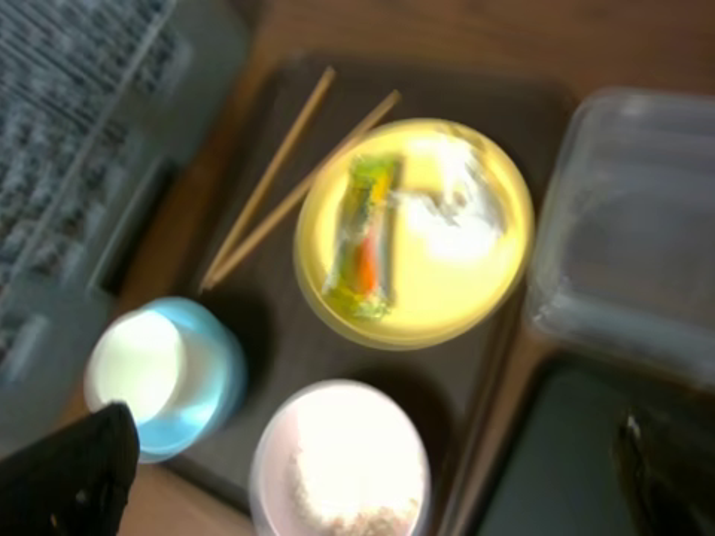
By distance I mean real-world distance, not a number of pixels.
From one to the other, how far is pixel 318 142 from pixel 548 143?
0.685ft

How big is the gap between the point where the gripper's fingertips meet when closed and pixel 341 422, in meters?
0.284

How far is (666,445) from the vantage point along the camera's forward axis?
0.249 ft

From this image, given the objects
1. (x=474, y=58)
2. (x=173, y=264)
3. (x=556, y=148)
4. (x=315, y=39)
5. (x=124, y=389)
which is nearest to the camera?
(x=124, y=389)

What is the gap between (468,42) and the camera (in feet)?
1.470

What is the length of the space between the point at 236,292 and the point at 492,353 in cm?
23.1

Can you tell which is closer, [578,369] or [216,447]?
[578,369]

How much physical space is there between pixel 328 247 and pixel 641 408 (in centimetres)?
26.5

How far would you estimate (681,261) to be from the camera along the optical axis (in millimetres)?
333

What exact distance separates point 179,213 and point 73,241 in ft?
0.329

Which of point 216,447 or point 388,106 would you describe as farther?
point 388,106

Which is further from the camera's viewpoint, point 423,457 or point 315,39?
point 315,39

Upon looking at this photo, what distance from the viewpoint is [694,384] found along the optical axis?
310 mm

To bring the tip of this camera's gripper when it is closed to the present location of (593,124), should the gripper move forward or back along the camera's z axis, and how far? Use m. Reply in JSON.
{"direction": "forward", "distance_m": 0.186}

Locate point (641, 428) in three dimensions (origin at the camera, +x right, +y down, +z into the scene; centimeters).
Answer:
(5.0, 2.8, 8.3)

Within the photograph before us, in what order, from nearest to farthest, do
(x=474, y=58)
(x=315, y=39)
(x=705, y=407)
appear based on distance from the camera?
(x=705, y=407)
(x=474, y=58)
(x=315, y=39)

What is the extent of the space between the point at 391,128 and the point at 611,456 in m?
0.301

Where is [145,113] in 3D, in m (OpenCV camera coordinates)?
(-0.197, -0.144, 0.450)

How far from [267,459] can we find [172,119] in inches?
13.07

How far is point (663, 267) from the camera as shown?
13.22 inches

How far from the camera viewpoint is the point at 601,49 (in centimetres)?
40.5

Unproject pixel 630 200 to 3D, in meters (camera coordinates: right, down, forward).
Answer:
(0.204, -0.051, 0.355)

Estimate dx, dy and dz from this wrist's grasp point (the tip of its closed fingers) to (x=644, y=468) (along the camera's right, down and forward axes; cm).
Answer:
(4.8, 0.0, -1.3)

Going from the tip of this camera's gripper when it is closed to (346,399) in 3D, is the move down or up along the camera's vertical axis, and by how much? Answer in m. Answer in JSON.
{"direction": "down", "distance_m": 0.062}

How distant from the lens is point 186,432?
1.179ft

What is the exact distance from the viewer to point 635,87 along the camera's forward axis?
1.266 feet

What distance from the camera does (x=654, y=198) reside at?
0.349 metres
